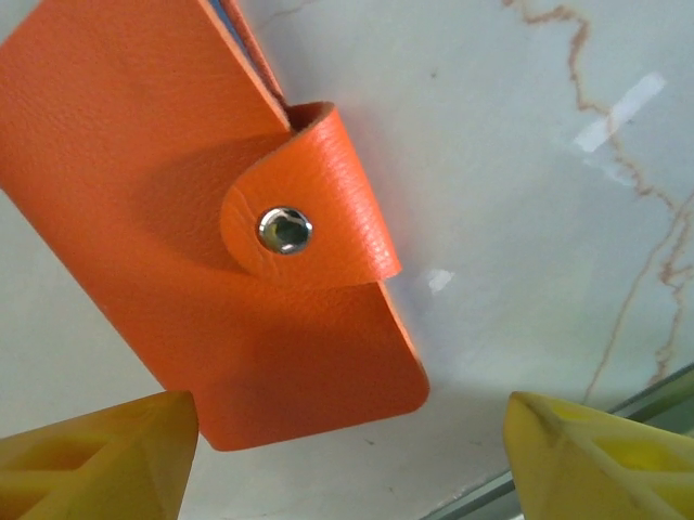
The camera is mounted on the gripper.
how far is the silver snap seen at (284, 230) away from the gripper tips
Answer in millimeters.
Approx. 44 millimeters
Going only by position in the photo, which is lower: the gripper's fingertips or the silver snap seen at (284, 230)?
The gripper's fingertips
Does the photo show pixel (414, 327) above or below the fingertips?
Above
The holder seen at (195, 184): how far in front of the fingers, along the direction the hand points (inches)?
Approx. 0.5 inches
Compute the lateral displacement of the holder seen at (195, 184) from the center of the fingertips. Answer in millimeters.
31 millimeters to the left
